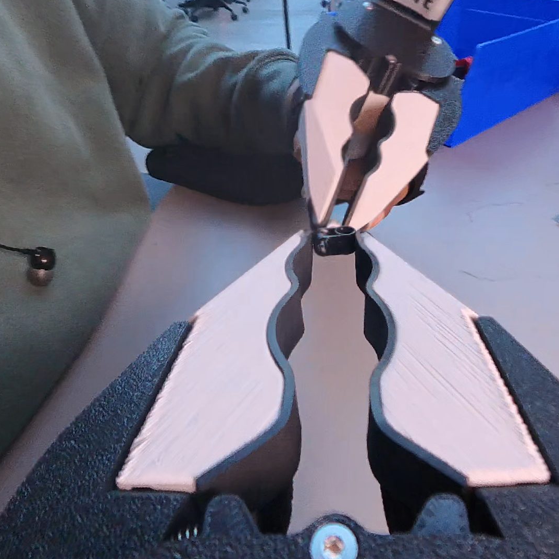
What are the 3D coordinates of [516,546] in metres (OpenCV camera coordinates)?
(0.032, 0.035, 0.051)

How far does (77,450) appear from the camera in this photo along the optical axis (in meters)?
0.073

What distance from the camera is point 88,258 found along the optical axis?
0.292 m

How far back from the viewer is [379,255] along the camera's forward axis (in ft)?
0.385

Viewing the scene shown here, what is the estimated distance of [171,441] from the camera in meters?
0.072

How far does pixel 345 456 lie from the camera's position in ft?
0.653

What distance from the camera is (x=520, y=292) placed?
26.4 cm

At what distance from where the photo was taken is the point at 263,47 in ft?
11.447

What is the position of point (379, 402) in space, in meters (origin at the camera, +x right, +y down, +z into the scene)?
(0.019, 0.022, 0.074)

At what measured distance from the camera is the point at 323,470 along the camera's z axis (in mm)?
196

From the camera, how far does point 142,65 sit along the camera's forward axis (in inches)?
15.05
